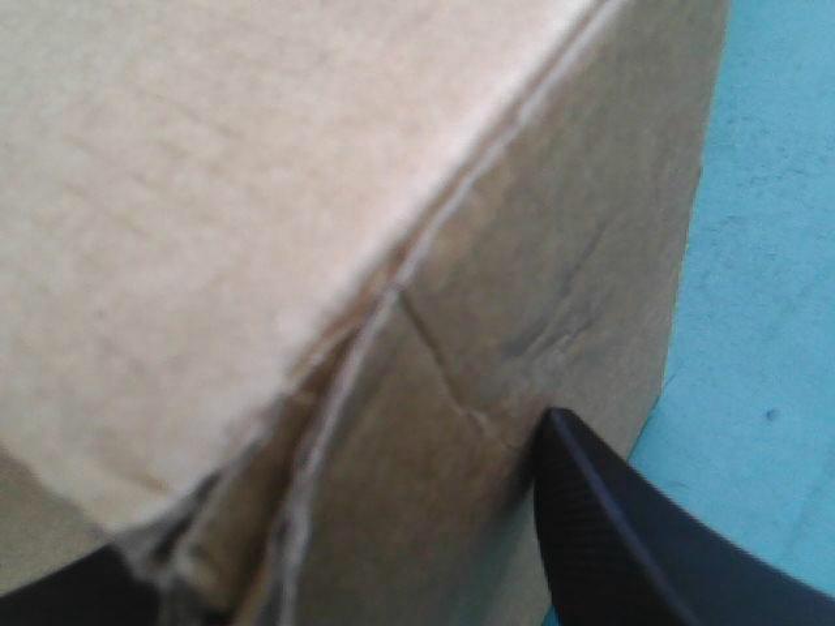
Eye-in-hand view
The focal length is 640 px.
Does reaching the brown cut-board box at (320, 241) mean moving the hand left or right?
left

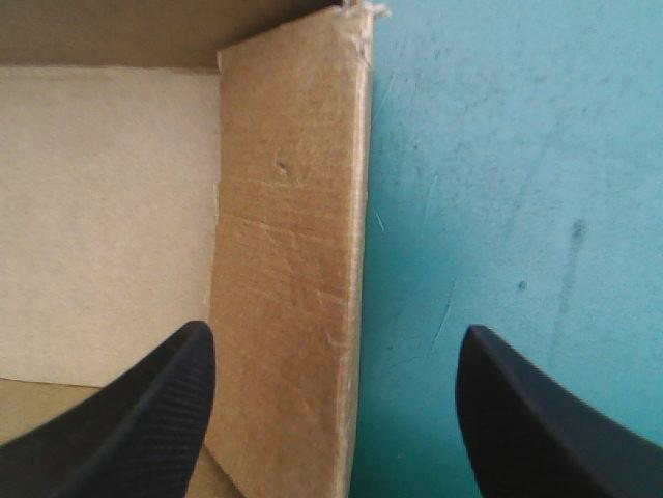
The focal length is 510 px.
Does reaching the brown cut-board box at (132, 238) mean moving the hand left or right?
left

